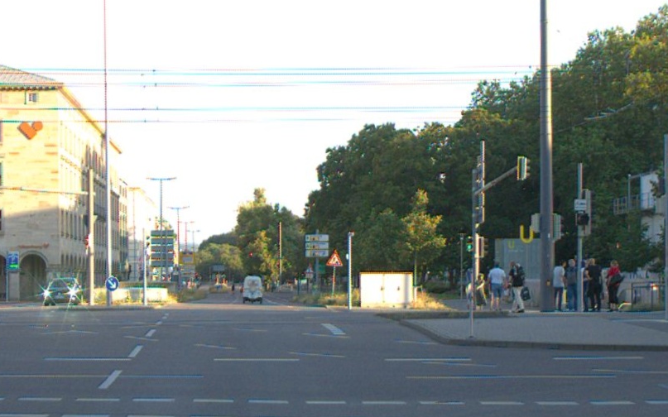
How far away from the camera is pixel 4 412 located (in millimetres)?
14478

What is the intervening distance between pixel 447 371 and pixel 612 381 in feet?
9.08

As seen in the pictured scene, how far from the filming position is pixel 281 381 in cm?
1870

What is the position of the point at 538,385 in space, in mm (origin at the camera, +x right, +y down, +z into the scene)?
(2758, 2281, 18199)

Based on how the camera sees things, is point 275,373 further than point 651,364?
No

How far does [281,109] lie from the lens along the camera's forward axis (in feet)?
119

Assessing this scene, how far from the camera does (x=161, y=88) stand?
38798 millimetres

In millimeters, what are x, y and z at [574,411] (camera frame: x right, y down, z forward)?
(2758, 2230, 15449)

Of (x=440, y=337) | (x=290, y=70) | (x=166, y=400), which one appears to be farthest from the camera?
(x=290, y=70)

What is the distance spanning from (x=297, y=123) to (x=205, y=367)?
19087 millimetres

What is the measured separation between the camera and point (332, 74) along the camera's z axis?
36.7 metres

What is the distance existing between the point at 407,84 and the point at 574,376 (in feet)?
68.9

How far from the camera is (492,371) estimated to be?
20.3 metres

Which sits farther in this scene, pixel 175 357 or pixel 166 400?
pixel 175 357

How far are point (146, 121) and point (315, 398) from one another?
75.3 feet

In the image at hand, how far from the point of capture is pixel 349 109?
36.7 meters

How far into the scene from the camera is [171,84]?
128 ft

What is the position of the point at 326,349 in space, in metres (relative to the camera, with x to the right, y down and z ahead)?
(-0.15, 2.51, 25.00)

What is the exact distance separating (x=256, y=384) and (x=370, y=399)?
2316 millimetres

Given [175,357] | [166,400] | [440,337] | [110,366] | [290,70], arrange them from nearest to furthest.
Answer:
[166,400] < [110,366] < [175,357] < [440,337] < [290,70]

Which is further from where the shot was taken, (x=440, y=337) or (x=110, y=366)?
(x=440, y=337)

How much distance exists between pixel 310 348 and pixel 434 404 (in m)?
9.64

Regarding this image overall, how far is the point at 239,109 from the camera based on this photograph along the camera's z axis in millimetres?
36197
